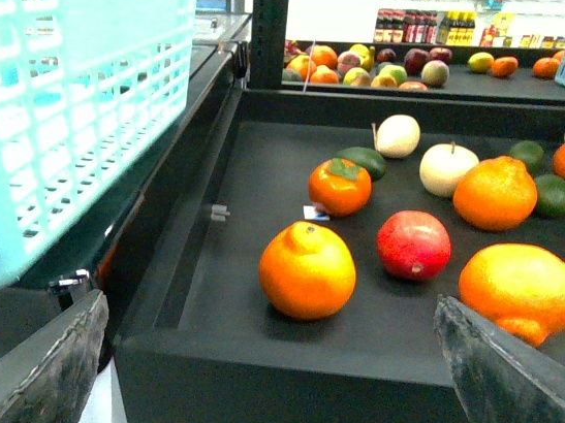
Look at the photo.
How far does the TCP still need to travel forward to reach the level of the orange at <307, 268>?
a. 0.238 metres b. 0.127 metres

a.

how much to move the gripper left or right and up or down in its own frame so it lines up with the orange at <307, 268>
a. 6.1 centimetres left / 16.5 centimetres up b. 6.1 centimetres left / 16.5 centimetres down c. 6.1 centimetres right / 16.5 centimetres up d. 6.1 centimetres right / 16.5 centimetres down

d.

